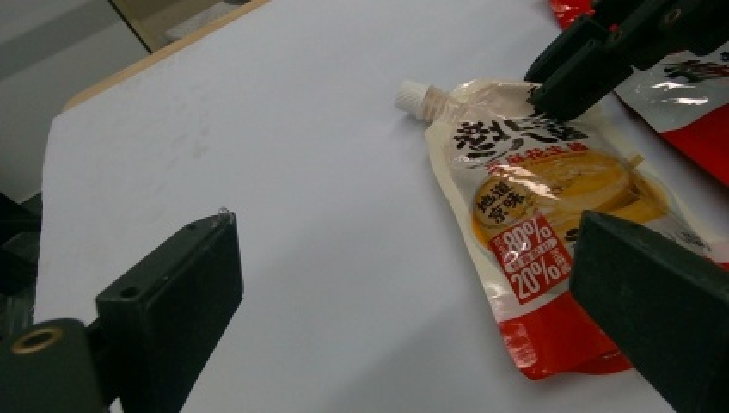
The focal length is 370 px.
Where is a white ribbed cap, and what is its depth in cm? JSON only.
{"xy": [411, 92], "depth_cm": 20.9}
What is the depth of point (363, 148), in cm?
22.2
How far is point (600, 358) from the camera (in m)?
0.12
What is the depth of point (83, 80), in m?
1.17
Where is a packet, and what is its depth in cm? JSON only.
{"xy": [526, 169], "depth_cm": 16.4}
